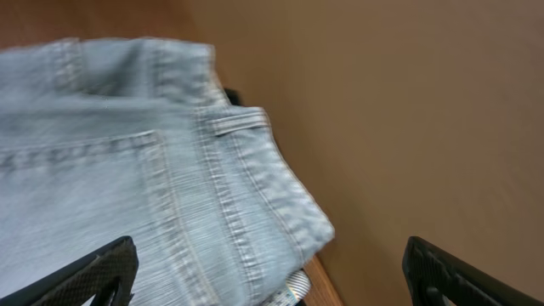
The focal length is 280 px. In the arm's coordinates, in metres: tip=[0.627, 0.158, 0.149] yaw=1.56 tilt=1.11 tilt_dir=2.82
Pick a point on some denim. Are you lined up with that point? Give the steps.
Denim: at (140, 161)
Going straight down, the gripper lands at: (191, 281)
Offset right in the picture: about -0.045 m
Offset up in the picture: about 0.073 m
Picture right, in the arm's axes = (cos(yaw), sin(yaw)) = (cos(1.56), sin(1.56)) = (0.011, 1.000)
Picture up, in the arm's axes = (-sin(yaw), cos(yaw)) = (-1.000, 0.011)
Move = offset right * picture right + offset up * picture up = -0.045 * (0.011, 1.000) + 0.073 * (-1.000, 0.011) = (-0.073, -0.044) m
Target = tip + move = (0.627, 0.158) + (-0.073, -0.044) = (0.554, 0.114) m
Length of the move = sqrt((-0.073)^2 + (-0.044)^2) = 0.085 m
Lined up (within 0.02 m)? 0.085 >= 0.02, so no
